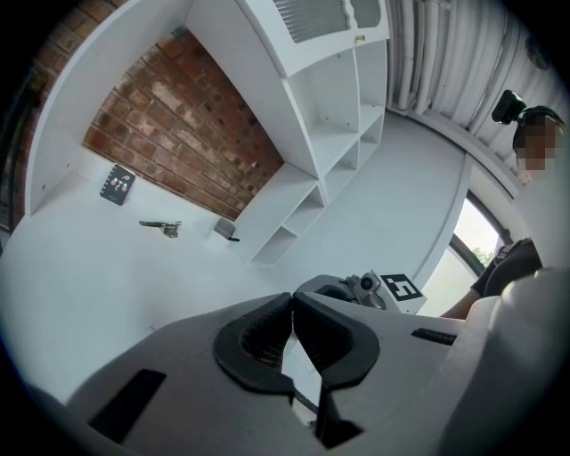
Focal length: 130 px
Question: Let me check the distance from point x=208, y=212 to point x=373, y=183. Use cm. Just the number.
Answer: 106.4

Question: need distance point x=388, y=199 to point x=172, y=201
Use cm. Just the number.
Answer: 120.8

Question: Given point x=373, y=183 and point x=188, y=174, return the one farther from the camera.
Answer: point x=373, y=183

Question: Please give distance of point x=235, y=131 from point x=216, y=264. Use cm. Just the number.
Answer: 53.9

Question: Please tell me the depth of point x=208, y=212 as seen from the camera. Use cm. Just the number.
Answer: 54.6

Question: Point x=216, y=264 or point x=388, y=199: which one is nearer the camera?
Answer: point x=216, y=264

